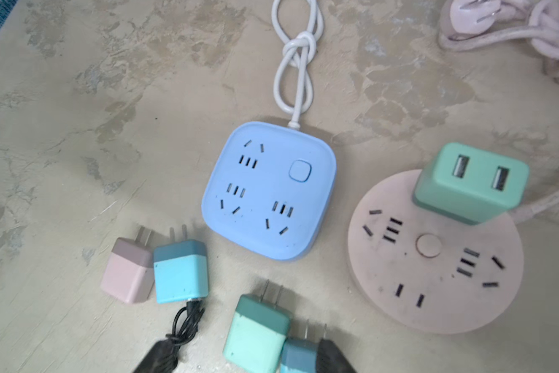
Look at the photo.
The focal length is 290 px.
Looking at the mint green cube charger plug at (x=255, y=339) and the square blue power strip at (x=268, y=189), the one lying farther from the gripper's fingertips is the square blue power strip.
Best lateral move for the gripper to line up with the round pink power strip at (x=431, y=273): right.
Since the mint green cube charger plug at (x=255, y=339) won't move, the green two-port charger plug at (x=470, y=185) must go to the left in the image to meet it.
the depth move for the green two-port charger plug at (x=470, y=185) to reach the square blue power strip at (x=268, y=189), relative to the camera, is farther
